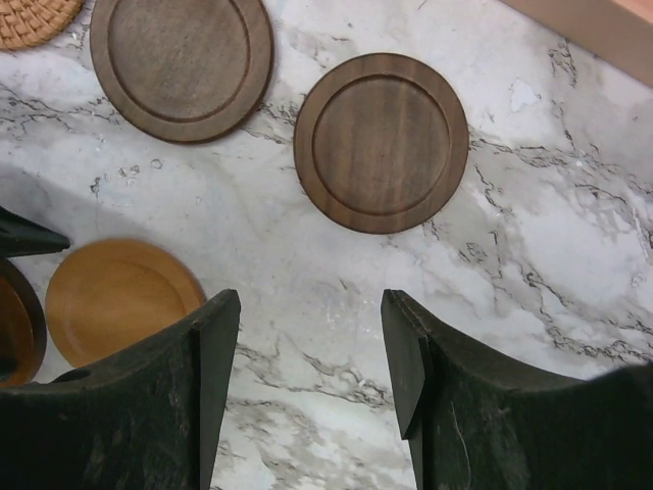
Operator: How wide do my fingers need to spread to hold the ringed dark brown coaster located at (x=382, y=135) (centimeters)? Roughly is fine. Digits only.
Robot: 9
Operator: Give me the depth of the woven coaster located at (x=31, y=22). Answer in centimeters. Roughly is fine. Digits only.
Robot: 19
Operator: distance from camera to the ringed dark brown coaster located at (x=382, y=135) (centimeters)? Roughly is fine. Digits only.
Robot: 20
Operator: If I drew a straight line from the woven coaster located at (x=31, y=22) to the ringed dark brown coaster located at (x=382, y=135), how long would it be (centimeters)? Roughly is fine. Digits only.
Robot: 18
